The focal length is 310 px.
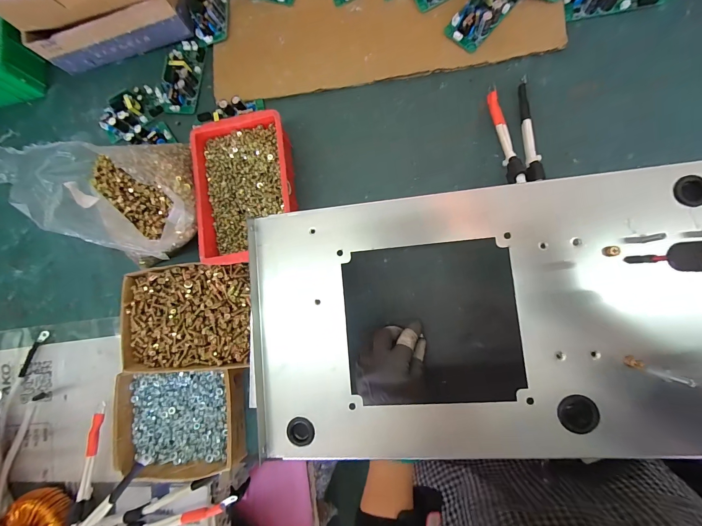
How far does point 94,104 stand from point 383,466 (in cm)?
69.9

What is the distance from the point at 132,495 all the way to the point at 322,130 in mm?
629

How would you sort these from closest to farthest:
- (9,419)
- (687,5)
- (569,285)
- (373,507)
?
(373,507)
(569,285)
(687,5)
(9,419)

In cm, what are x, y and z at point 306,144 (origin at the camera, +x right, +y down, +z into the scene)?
(-6.7, -17.9, 46.1)

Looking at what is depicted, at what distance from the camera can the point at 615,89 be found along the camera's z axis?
0.40 m

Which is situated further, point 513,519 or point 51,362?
point 51,362

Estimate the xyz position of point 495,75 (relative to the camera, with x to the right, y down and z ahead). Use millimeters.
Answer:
(203, -263, 429)

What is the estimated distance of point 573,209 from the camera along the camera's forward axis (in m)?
0.33

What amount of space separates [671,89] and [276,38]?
551 mm

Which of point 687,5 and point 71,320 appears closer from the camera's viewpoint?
point 687,5

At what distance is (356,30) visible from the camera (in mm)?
466

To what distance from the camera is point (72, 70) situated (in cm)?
53.6

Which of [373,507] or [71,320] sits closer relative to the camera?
[373,507]

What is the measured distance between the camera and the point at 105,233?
1.297 ft

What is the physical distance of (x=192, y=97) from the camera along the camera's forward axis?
49.5 centimetres

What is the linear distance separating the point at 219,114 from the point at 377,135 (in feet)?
0.81

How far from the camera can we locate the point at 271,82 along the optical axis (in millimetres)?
476

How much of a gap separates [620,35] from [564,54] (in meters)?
0.07

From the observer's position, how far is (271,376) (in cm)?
29.2

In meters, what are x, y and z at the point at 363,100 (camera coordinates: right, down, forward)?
(0.019, -0.243, 0.458)

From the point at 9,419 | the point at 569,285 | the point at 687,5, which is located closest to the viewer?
the point at 569,285

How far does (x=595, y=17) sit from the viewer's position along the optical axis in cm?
41.2

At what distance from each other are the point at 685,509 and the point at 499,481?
7.44 inches
